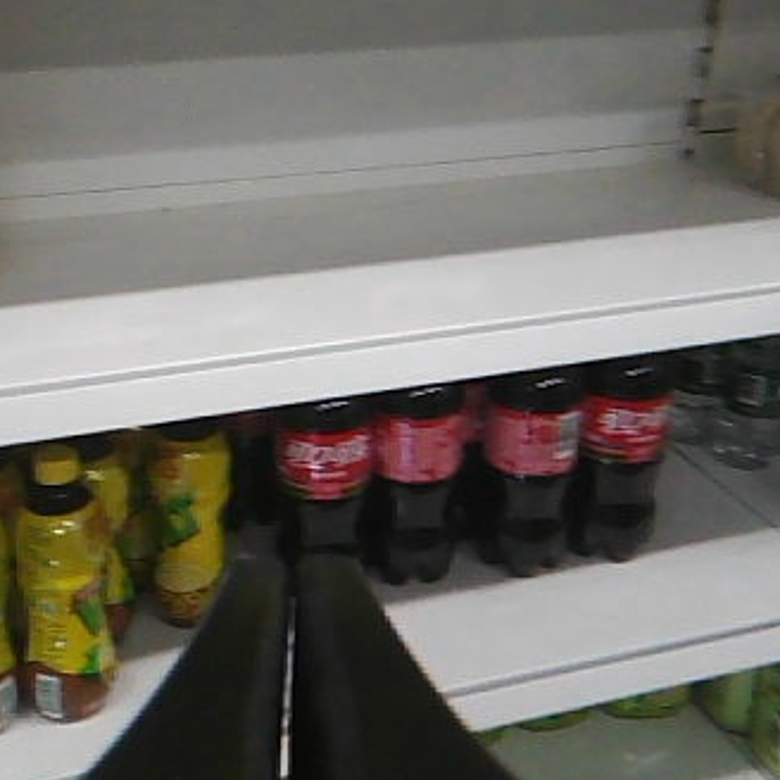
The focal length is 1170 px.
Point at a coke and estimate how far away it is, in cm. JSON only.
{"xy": [609, 505], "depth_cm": 100.3}
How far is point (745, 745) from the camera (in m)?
1.17
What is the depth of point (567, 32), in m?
1.06
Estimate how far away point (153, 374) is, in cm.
70.2
